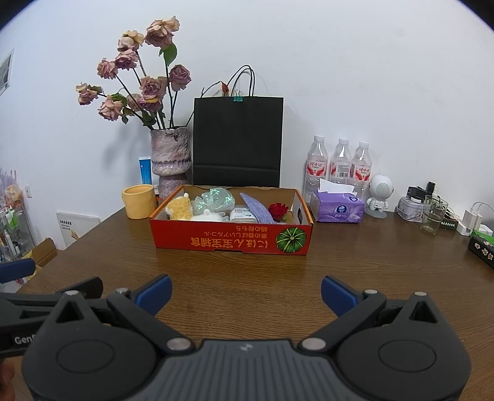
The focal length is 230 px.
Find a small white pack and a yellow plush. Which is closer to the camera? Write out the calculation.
Small white pack: pixel (242, 214), depth ≈ 52.8 cm
Yellow plush: pixel (181, 208), depth ≈ 46.9 cm
Comparison: 46.9 < 52.8
Closer to the camera: yellow plush
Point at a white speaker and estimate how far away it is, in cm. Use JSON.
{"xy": [381, 196], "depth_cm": 63.1}
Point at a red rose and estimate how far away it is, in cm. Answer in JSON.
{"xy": [278, 209], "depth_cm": 59.1}
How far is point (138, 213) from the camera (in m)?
0.595
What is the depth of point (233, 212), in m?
0.538
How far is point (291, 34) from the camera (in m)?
0.528
